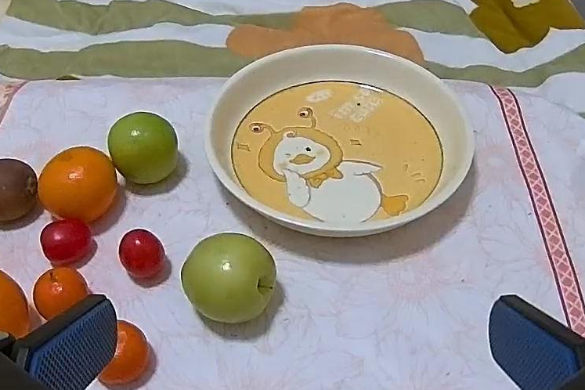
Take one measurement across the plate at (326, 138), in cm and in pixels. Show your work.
True span: about 19.6 cm
Edges: (205, 140), (474, 140)
Span in pixels = 474 - 205 = 269 px
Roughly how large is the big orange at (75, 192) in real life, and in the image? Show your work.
True span: about 5.1 cm
Edges: (71, 218), (84, 146)
Span in pixels = sqrt((84 - 71)^2 + (218 - 146)^2) = 73 px
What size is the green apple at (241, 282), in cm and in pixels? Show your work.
True span: about 5.4 cm
Edges: (186, 260), (271, 294)
Span in pixels = sqrt((271 - 186)^2 + (294 - 260)^2) = 92 px
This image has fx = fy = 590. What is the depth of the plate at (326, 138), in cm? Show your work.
Depth = focal length * true span / span in pixels = 590 * 19.6 / 269 = 43.0 cm
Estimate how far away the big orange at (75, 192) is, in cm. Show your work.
Depth = focal length * true span / span in pixels = 590 * 5.1 / 73 = 41.2 cm
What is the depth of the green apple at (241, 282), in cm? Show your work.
Depth = focal length * true span / span in pixels = 590 * 5.4 / 92 = 34.6 cm
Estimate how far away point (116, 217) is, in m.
0.409
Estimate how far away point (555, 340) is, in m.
0.100
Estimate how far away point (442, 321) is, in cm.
35.0
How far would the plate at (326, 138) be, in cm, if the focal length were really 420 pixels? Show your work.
Depth = focal length * true span / span in pixels = 420 * 19.6 / 269 = 30.6 cm
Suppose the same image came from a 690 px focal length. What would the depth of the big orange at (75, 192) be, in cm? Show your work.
Depth = focal length * true span / span in pixels = 690 * 5.1 / 73 = 48.2 cm
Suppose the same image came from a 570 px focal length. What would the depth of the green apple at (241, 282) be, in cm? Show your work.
Depth = focal length * true span / span in pixels = 570 * 5.4 / 92 = 33.5 cm
